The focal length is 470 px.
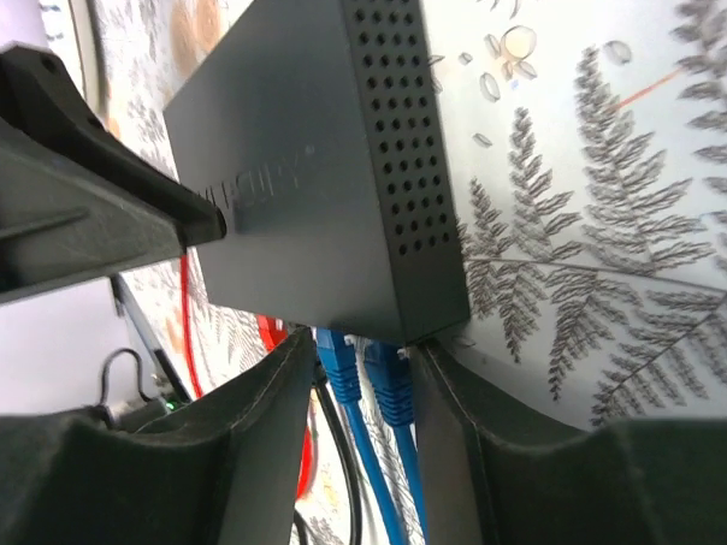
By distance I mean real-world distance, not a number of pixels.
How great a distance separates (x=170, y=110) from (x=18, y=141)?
71 millimetres

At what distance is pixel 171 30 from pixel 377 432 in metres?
0.243

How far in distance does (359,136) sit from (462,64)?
3.0 cm

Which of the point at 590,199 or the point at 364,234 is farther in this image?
the point at 364,234

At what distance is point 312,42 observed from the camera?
0.386ft

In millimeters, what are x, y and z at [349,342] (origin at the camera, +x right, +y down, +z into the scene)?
(-5, 25, 169)

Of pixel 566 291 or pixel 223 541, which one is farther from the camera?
pixel 566 291

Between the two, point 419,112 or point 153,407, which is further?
point 153,407

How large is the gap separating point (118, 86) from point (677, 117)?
1.440 ft

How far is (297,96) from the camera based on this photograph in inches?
5.05

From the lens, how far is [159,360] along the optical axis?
56.2 centimetres

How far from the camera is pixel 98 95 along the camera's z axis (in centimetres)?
45.1

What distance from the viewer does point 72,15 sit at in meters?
0.392

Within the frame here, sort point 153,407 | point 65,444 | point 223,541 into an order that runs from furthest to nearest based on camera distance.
point 153,407 → point 223,541 → point 65,444

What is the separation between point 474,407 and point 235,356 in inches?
10.20

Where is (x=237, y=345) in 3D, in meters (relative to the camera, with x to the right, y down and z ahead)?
(-0.082, 0.048, 0.307)

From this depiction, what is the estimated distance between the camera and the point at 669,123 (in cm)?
8.1

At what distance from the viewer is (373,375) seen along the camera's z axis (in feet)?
0.479

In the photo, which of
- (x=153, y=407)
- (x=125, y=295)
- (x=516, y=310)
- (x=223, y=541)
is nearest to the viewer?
(x=223, y=541)

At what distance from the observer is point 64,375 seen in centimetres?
74.3

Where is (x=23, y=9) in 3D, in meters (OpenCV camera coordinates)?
(-0.378, -0.293, 0.525)

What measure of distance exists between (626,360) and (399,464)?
0.356 ft

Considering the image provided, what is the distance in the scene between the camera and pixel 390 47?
0.371 feet
